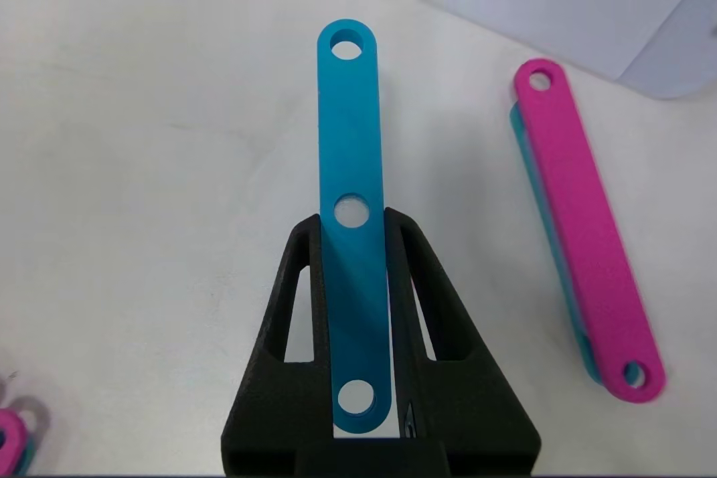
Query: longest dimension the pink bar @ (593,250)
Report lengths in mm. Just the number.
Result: 131
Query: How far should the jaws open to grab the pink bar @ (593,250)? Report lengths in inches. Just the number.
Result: 0.8
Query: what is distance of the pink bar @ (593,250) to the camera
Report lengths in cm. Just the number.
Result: 15.6
